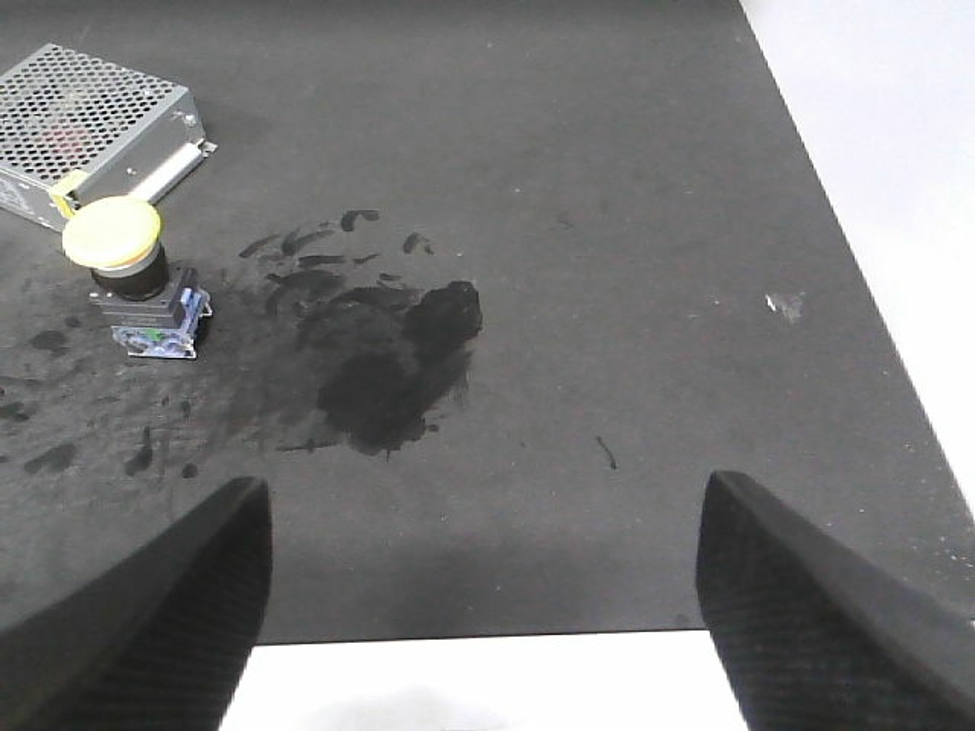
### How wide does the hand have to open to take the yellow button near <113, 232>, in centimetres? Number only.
3.9

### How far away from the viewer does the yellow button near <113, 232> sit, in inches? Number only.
12.4

